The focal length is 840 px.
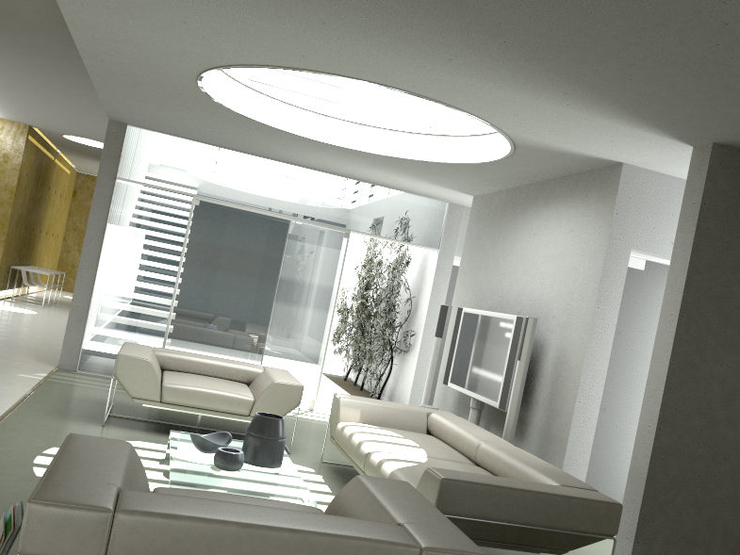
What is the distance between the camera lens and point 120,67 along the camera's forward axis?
6.41m

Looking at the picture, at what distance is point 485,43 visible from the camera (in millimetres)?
4153

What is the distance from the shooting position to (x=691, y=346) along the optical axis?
503 cm

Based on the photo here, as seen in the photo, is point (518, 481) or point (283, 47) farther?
point (283, 47)

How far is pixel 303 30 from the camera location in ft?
15.0

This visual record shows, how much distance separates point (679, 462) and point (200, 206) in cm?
595

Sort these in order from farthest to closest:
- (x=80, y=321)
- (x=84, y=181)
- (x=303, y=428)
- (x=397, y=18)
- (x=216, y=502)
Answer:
(x=84, y=181), (x=80, y=321), (x=303, y=428), (x=397, y=18), (x=216, y=502)

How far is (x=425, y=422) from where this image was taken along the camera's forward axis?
6566 millimetres

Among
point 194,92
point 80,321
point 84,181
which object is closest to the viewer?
point 194,92

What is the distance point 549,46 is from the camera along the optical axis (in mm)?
4001

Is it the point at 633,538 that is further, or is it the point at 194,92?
the point at 194,92

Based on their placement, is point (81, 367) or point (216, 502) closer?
point (216, 502)

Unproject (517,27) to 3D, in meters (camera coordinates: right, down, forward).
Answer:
(0.68, -1.14, 3.85)

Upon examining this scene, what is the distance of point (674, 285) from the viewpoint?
511 cm

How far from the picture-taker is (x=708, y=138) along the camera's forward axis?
196 inches

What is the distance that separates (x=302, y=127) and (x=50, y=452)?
3.64 metres

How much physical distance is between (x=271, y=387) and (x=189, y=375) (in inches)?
33.4

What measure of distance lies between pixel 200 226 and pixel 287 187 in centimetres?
106

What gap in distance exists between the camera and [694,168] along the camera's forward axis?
17.0ft

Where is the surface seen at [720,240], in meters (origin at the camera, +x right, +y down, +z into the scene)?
(2.15, -0.23, 5.07)

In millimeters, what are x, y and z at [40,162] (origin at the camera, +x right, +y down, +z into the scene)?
(-6748, -2348, 17437)

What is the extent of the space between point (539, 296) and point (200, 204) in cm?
410

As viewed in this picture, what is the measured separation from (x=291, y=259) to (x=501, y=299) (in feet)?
8.99
